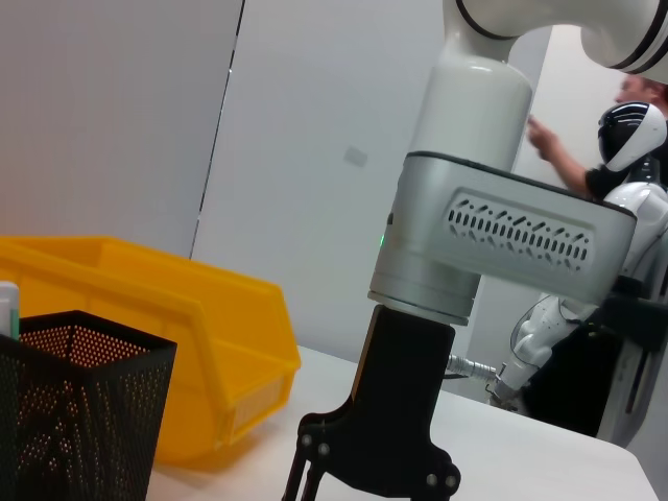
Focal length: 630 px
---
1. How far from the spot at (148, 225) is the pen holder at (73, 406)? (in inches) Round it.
20 inches
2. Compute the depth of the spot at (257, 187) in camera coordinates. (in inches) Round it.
35 inches
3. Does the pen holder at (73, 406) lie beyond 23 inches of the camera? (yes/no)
no
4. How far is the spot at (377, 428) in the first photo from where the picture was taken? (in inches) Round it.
13 inches
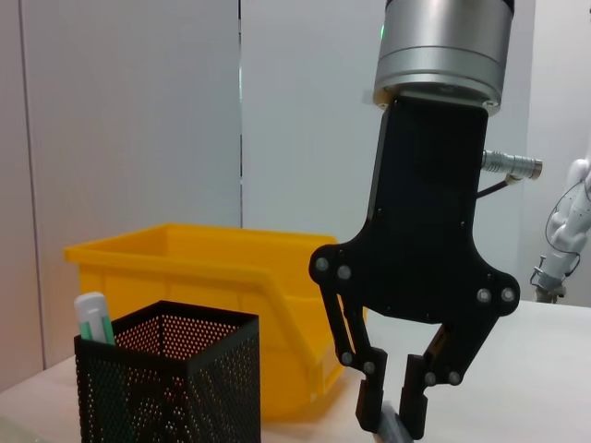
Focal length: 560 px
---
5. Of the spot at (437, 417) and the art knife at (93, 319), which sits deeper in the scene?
the spot at (437, 417)
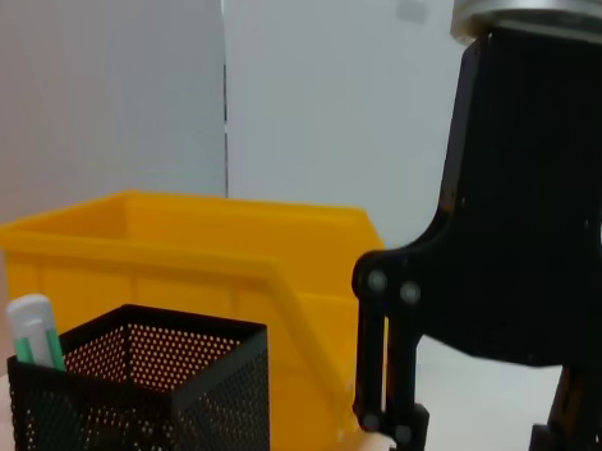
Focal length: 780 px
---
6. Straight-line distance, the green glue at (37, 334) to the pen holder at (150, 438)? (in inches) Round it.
2 inches
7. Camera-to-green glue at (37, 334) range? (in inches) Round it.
11 inches
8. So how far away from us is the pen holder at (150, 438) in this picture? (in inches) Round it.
10 inches
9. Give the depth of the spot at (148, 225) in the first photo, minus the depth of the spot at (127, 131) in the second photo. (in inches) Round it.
7 inches
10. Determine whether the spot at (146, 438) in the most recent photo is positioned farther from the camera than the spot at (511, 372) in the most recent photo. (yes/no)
no
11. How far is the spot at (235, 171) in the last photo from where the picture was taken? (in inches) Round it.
34 inches
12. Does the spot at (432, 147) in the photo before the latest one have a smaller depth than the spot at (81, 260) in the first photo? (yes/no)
yes
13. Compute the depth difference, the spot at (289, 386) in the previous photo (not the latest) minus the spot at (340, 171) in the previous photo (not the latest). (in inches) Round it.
-17 inches
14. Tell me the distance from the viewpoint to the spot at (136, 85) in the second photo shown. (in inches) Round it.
24 inches
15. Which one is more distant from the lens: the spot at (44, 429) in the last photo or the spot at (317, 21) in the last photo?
the spot at (317, 21) in the last photo
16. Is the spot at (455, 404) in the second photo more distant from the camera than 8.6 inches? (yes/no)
yes
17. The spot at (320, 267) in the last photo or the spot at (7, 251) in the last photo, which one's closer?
the spot at (7, 251) in the last photo
